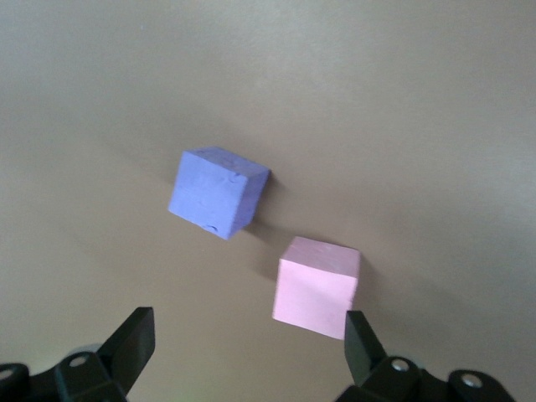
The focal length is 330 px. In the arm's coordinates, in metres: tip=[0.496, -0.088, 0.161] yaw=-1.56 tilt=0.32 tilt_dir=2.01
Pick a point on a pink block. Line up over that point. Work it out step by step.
Pink block: at (319, 272)
Spot straight below the gripper: (309, 231)
Error right in the picture ≈ 0.019 m
Error up in the picture ≈ -0.015 m
Picture right, in the arm's axes = (cos(yaw), sin(yaw)) = (cos(-1.56), sin(-1.56)) = (0.011, -1.000)
Picture up, in the arm's axes = (-sin(yaw), cos(yaw)) = (1.000, 0.011)
Move = error right × picture right + error up × picture up = 0.019 × (0.011, -1.000) + (-0.015) × (1.000, 0.011) = (-0.015, -0.019) m
New position = tip + move = (0.496, -0.088) + (-0.015, -0.019) = (0.481, -0.107) m
Distance to move = √((-0.015)² + (-0.019)²) = 0.024 m
Lined up to begin with (within 0.02 m)? 0.024 ≥ 0.02, so no
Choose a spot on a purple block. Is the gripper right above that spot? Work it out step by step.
Purple block: at (219, 184)
Spot straight below the gripper: (309, 231)
Error right in the picture ≈ -0.065 m
Error up in the picture ≈ 0.055 m
Picture right, in the arm's axes = (cos(yaw), sin(yaw)) = (cos(-1.56), sin(-1.56)) = (0.011, -1.000)
Picture up, in the arm's axes = (-sin(yaw), cos(yaw)) = (1.000, 0.011)
Move = error right × picture right + error up × picture up = -0.065 × (0.011, -1.000) + 0.055 × (1.000, 0.011) = (0.054, 0.066) m
New position = tip + move = (0.496, -0.088) + (0.054, 0.066) = (0.550, -0.022) m
Distance to move = √(0.054² + 0.066²) = 0.085 m
Lined up (within 0.02 m)? 0.085 ≥ 0.02, so no
